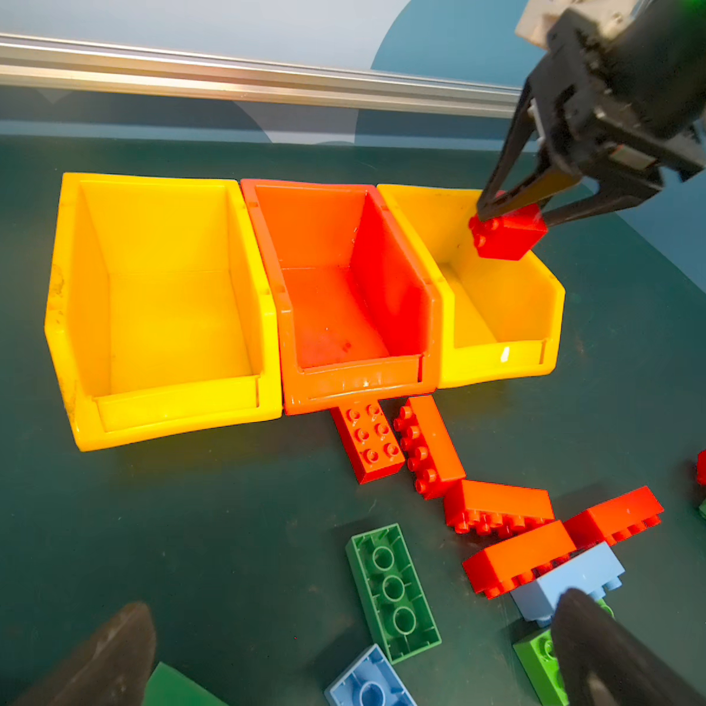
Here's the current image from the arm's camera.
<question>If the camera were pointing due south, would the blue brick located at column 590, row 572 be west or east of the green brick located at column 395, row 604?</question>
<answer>West</answer>
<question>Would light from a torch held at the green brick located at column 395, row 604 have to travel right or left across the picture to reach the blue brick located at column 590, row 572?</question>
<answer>Right</answer>
